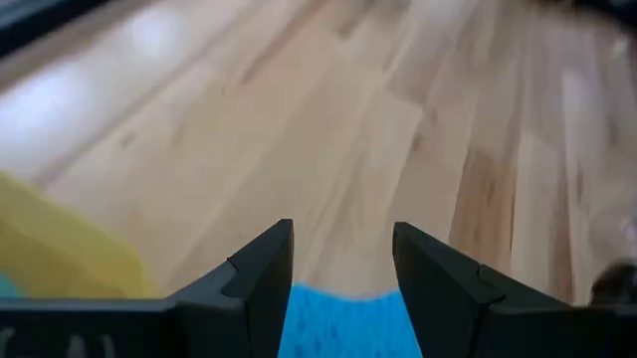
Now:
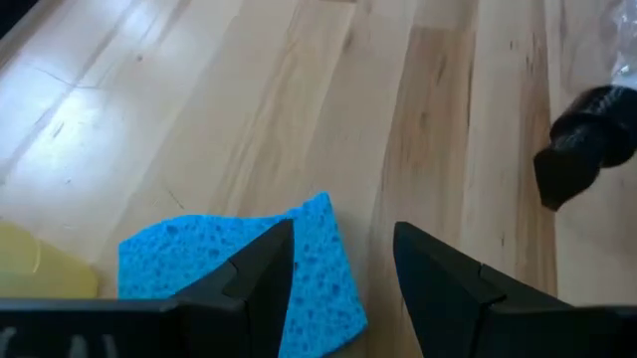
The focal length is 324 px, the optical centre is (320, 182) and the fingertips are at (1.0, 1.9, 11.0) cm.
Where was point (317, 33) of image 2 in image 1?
[389, 126]
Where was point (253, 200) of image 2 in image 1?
[326, 269]
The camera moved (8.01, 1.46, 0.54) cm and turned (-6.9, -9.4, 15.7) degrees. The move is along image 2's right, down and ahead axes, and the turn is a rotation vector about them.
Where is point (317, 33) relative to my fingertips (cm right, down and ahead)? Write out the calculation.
In image 1: (389, 126)
Lens distortion: small
Corrected for the turn = (389, 126) rotated by (6.9, 9.4, -15.7) degrees = (425, 56)
Shift in x = 425 - 317 = 108 px
Pixels from centre = 425 - 320 = 105 px
Depth = (focal length * move right - pixels from centre * move ahead) / shift = (324 * 8.01 - 105 * 0.54) / 108 = (2595.24 - 56.7) / 108 = 2538.54 / 108 = 23.5 cm
Right of the camera = (x - centre x) * depth / focal length = (317 - 320) * 23.5 / 324 = -0.2 cm
Down from the camera = (y - centre y) * depth / focal length = (33 - 182) * 23.5 / 324 = -10.8 cm
From the fingertips = (right, down, depth) - fingertips = (-0.2, -10.8, 23.5) - (1.0, 1.9, 11.0) = (-1.2, -12.7, 12.5) cm
Would the fingertips close on that exact spot? no
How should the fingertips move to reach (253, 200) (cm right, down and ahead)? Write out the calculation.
In image 1: (326, 269)
Lens distortion: small
Corrected for the turn = (326, 269) rotated by (6.9, 9.4, -15.7) degrees = (397, 218)
Shift in x = 397 - 253 = 144 px
Pixels from centre = 397 - 320 = 77 px
Depth = (focal length * move right - pixels from centre * move ahead) / shift = (324 * 8.01 - 77 * 0.54) / 144 = (2595.24 - 41.58) / 144 = 2553.66 / 144 = 17.7 cm
Right of the camera = (x - centre x) * depth / focal length = (253 - 320) * 17.7 / 324 = -3.7 cm
Down from the camera = (y - centre y) * depth / focal length = (200 - 182) * 17.7 / 324 = 1.0 cm
From the fingertips = (right, down, depth) - fingertips = (-3.7, 1.0, 17.7) - (1.0, 1.9, 11.0) = (-4.7, -0.9, 6.7) cm
Would the fingertips close on that exact spot? no
